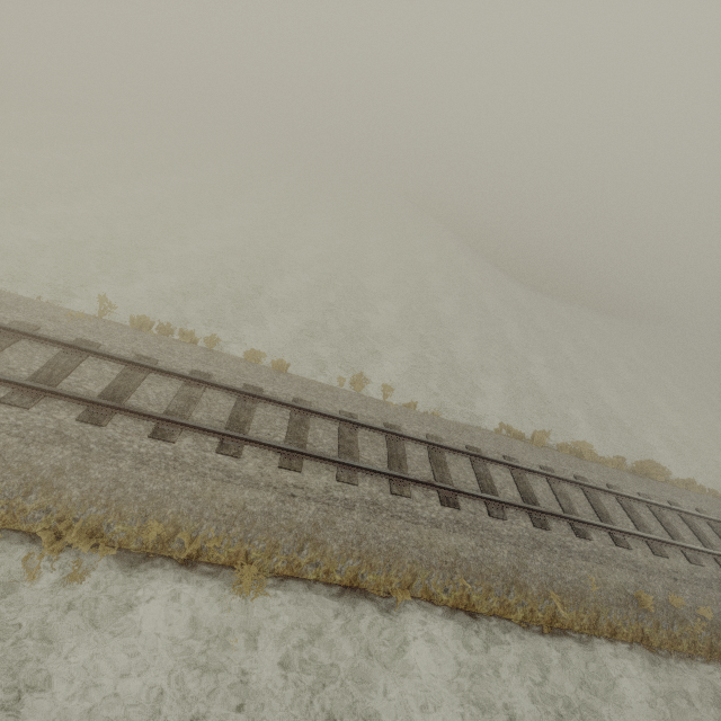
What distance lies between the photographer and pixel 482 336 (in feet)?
73.9

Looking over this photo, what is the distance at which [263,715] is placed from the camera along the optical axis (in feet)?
18.8

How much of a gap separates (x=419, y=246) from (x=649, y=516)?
3017cm

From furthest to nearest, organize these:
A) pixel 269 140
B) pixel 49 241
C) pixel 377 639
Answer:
pixel 269 140 → pixel 49 241 → pixel 377 639

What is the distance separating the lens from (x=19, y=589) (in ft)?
19.4

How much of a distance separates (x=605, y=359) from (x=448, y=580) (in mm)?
26899

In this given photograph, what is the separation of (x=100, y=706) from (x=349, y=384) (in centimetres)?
983

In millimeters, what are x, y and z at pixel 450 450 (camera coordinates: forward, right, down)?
(10969, 2725, 2725)

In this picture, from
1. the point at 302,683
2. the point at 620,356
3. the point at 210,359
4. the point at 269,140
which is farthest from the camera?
the point at 269,140

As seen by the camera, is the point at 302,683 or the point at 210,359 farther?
the point at 210,359

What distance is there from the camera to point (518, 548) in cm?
924

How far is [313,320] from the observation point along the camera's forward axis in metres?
16.5

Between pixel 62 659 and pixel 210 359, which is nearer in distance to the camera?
pixel 62 659

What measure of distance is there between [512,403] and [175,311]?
48.8 ft

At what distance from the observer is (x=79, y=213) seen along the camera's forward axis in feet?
56.1

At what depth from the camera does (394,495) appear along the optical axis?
8.95m

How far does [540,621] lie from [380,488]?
15.6 ft

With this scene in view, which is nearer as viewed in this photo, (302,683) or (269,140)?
(302,683)

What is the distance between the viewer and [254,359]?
452 inches

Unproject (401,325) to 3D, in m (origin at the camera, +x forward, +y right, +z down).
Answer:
(19.55, 2.23, -1.92)
